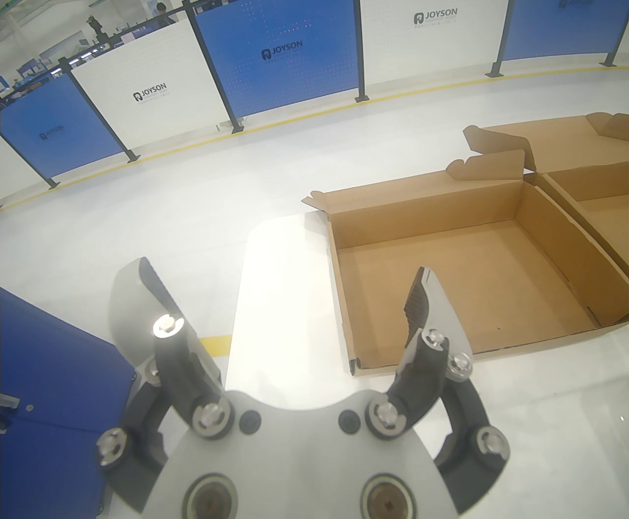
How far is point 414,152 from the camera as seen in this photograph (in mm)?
1832

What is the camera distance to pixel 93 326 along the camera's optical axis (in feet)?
4.442

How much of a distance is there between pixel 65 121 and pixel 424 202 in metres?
4.027

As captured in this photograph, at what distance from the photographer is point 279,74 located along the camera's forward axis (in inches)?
96.72

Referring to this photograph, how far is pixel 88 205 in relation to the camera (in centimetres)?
243.5

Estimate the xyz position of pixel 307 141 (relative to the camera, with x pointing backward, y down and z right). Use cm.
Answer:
(-229.9, -115.6, 2.7)

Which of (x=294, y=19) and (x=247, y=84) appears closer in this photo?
(x=294, y=19)

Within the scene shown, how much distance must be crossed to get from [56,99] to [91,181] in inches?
37.50

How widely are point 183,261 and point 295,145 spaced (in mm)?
1525

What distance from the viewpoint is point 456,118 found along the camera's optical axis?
6.719 ft

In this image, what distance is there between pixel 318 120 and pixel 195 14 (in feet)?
4.905

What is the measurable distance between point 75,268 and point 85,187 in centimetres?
172.1

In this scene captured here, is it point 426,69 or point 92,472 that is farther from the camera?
point 426,69

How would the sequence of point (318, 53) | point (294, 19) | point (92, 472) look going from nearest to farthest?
point (92, 472) → point (294, 19) → point (318, 53)

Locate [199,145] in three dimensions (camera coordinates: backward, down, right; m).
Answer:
(-2.802, -1.376, -1.272)

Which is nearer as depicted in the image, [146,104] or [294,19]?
[294,19]

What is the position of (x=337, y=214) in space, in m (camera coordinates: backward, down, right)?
(-0.378, -0.072, 0.053)

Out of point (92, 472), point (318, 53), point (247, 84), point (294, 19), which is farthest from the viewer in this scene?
point (247, 84)

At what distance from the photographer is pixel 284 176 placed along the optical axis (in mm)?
1984

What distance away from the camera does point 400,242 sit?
1.300 ft

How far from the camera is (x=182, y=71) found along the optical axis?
2.348 metres

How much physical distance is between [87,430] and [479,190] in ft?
4.431

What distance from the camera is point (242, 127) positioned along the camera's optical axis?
286.9 cm
